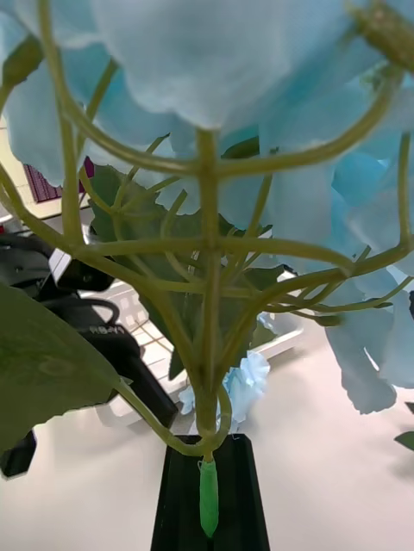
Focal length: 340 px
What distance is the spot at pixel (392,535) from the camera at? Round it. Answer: approximately 32 cm
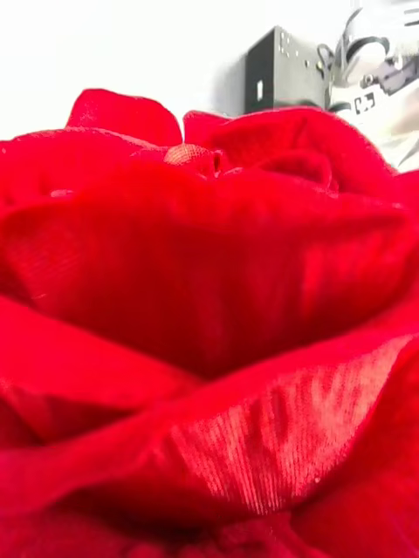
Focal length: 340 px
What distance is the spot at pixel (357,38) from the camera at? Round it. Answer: approximately 118 cm
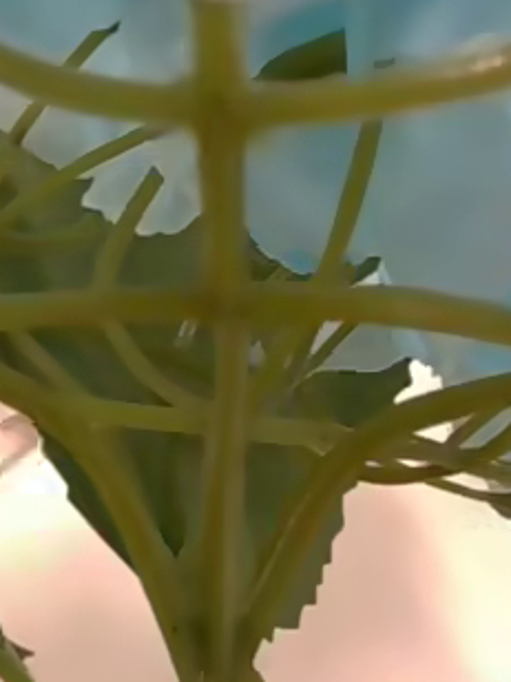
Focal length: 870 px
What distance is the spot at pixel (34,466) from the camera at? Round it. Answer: approximately 54 cm
